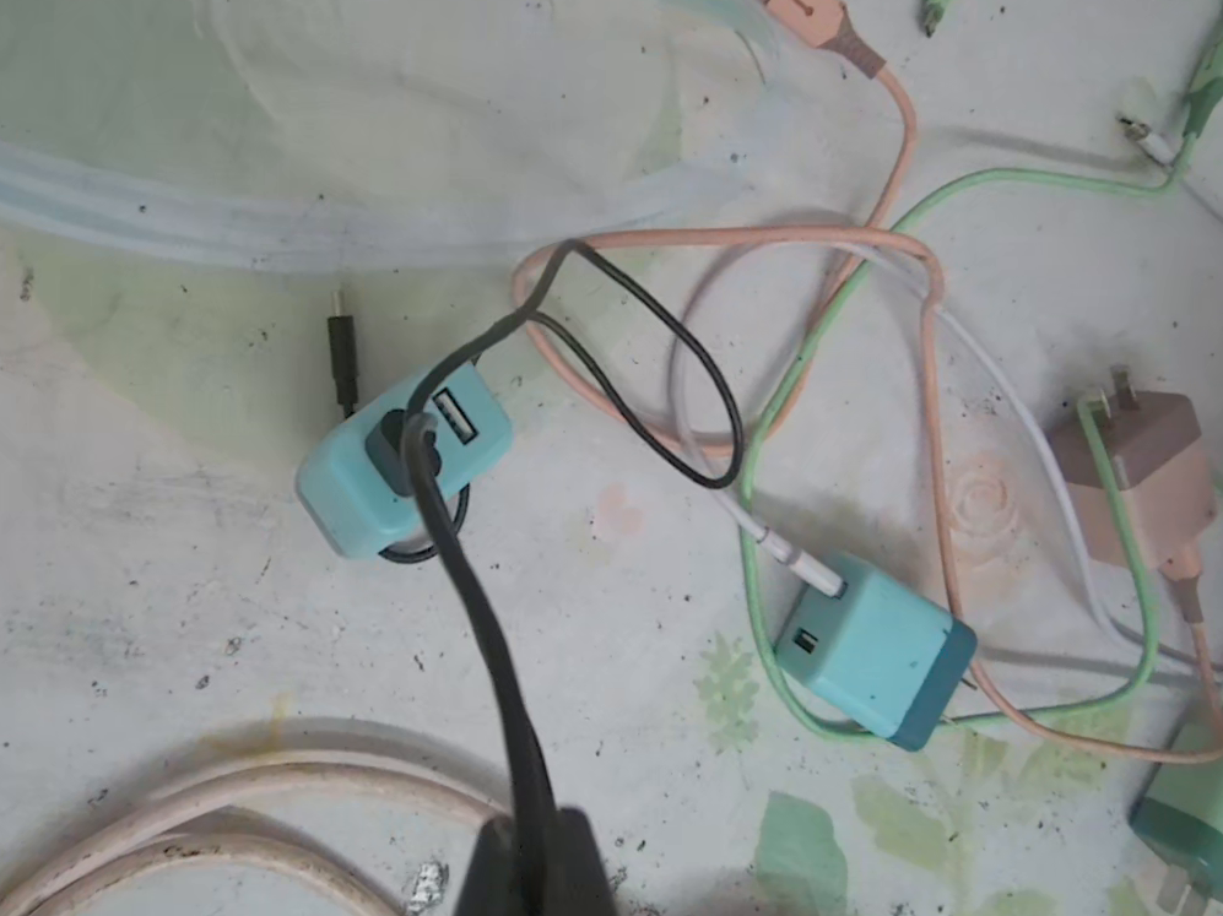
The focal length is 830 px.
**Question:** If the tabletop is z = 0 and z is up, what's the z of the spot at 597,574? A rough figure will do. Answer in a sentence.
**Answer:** Its height is 0 mm.

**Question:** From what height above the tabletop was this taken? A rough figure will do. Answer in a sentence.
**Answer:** The camera is at 240 mm.

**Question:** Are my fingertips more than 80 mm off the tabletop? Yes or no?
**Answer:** yes

